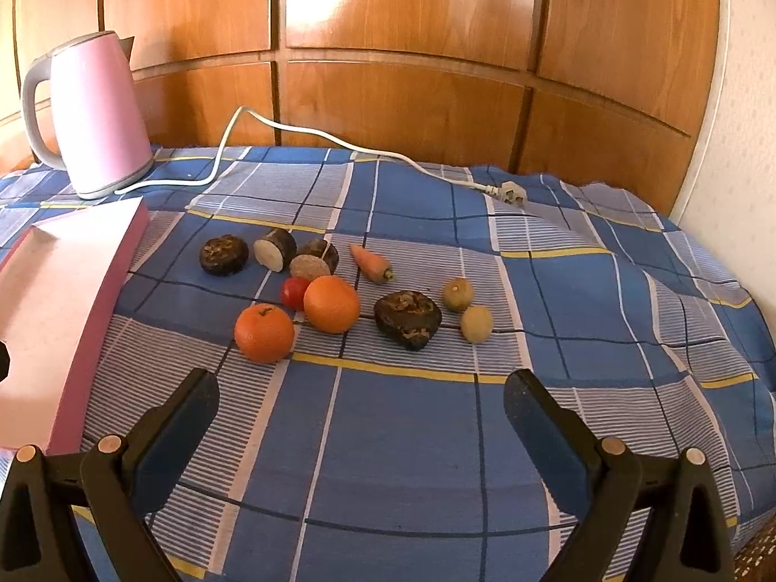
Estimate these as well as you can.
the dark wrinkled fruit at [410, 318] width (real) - 4.5 cm
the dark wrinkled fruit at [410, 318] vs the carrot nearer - The dark wrinkled fruit
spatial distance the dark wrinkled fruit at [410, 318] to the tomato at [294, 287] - 8.8 cm
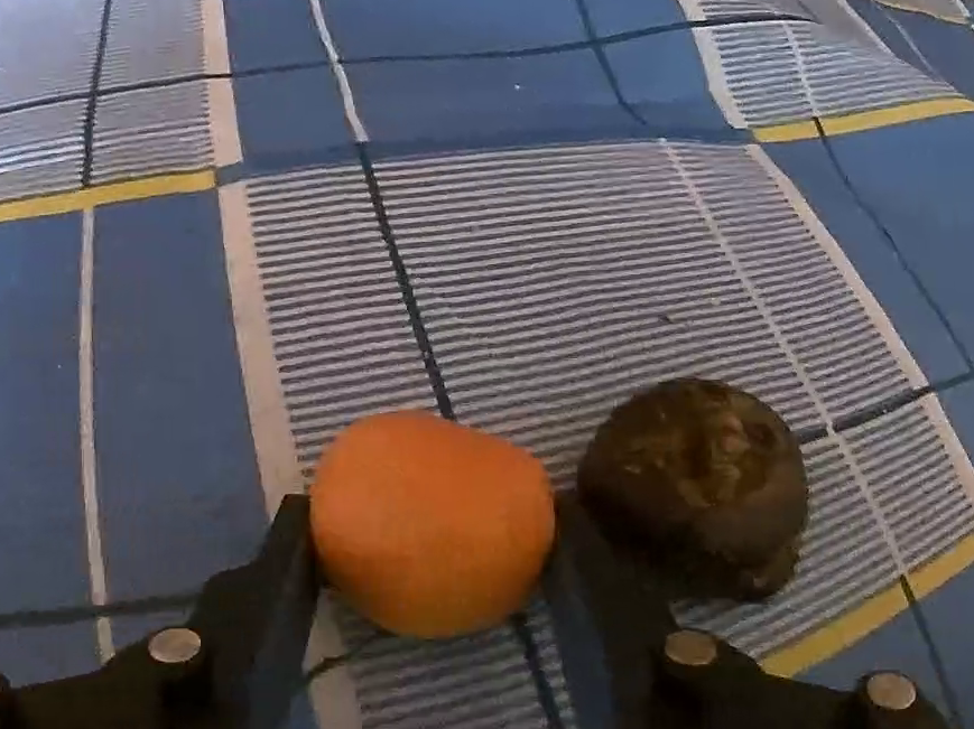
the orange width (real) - 3.7 cm
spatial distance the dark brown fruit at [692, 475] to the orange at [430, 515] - 5.0 cm
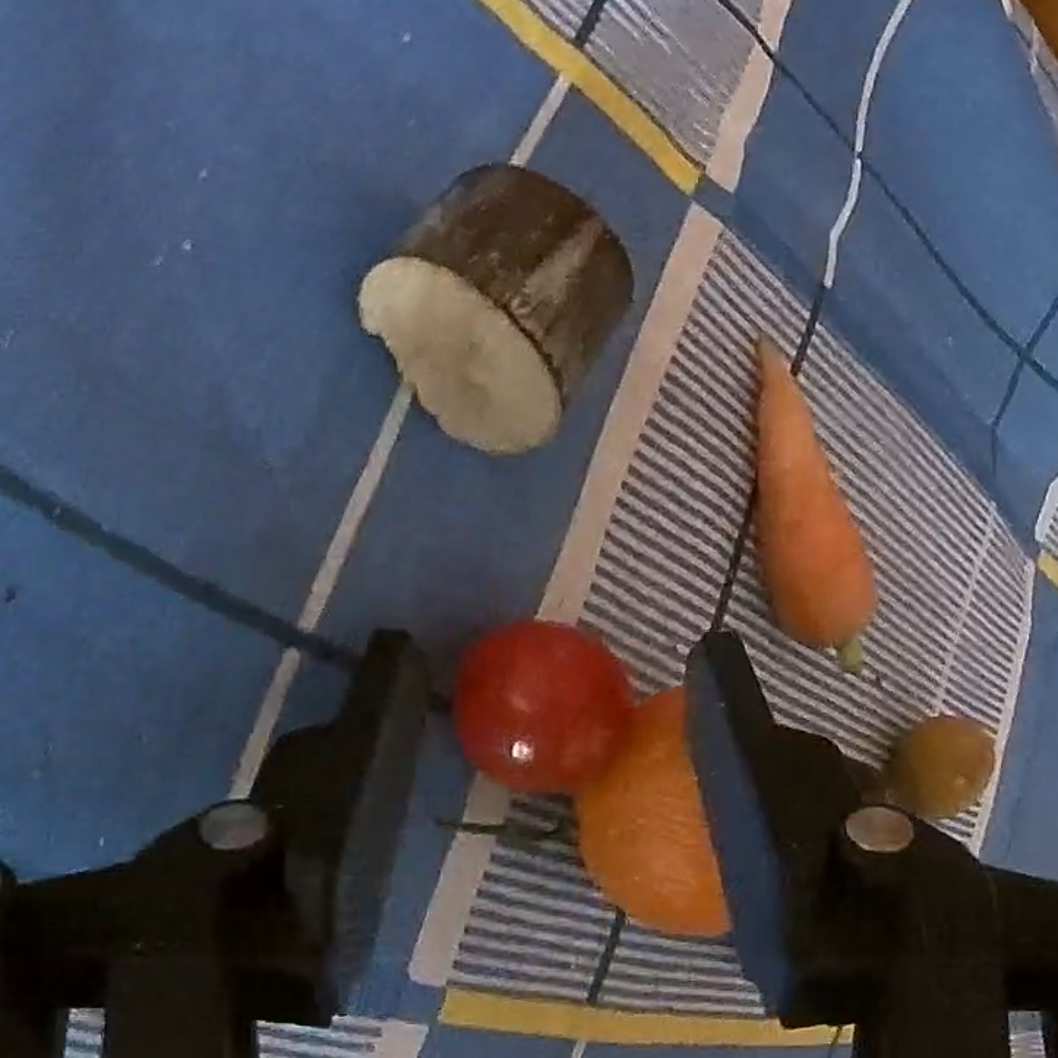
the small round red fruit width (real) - 2.5 cm
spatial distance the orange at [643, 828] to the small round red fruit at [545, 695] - 2.5 cm
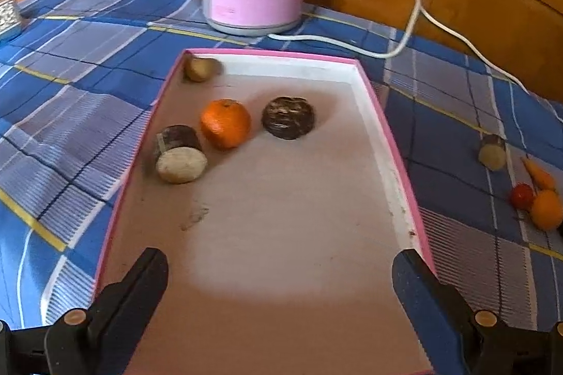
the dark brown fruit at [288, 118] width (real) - 4.3 cm
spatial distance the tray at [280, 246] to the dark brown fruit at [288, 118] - 10.4 cm
